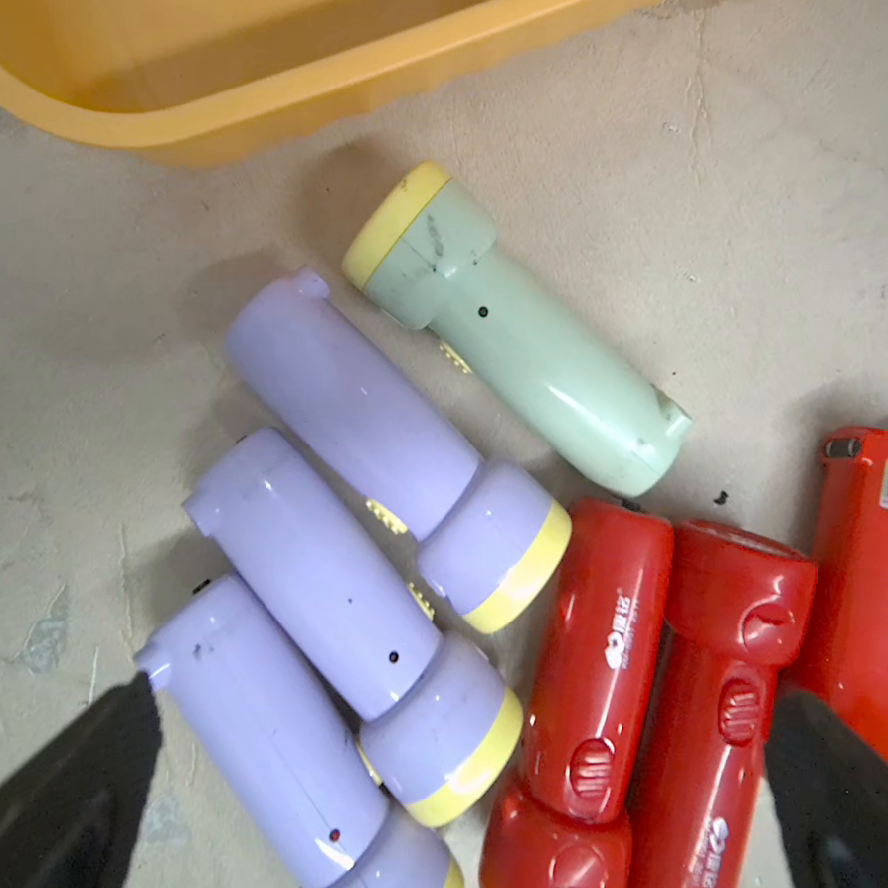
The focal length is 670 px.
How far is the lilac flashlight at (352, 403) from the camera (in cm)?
19.5
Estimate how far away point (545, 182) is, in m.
0.24
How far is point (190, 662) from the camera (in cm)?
19.4
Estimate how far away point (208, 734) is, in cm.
19.5
